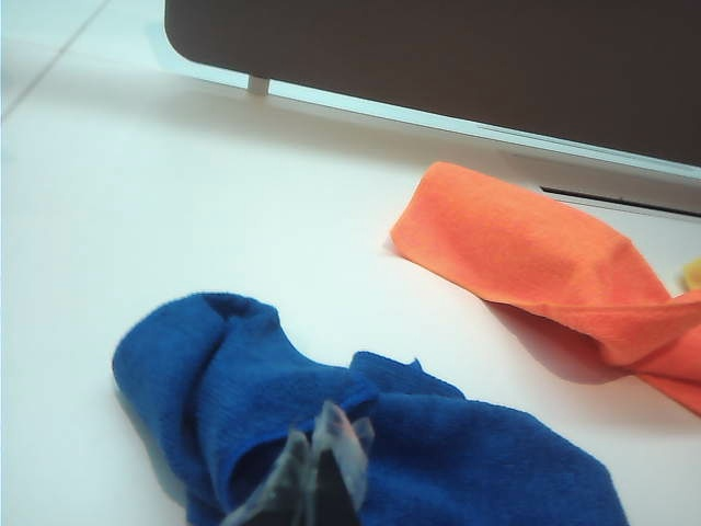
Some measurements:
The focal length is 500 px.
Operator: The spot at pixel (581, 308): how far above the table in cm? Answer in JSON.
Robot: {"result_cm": 5.2}
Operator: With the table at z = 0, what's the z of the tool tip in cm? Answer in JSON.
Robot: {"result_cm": 12.4}
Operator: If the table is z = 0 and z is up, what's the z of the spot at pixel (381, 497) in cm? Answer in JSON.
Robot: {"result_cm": 3.1}
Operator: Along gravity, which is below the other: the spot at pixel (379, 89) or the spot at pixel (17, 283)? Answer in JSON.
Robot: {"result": "spot at pixel (17, 283)"}
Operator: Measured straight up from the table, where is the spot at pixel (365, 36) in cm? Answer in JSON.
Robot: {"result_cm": 8.8}
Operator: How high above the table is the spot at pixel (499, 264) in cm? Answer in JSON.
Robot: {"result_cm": 3.0}
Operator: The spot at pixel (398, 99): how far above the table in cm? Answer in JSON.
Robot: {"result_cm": 2.8}
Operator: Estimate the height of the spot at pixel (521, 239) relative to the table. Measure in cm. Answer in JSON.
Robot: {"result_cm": 5.3}
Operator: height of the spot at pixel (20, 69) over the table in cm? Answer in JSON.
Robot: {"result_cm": 0.0}
